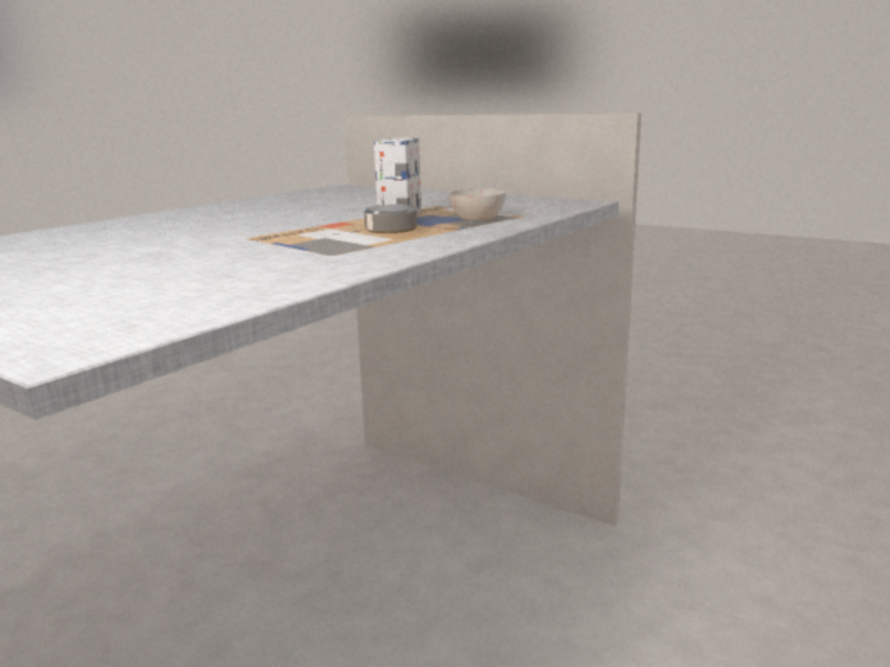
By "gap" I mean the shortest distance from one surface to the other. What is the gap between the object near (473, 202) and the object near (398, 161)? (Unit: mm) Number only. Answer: 53
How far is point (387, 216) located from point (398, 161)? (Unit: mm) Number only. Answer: 121
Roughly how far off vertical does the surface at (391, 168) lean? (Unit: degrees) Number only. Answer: 0
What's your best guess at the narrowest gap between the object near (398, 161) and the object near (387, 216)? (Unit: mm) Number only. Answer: 11
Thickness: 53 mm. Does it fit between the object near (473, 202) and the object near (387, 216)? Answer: yep
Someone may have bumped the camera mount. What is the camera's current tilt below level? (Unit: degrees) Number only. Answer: 18
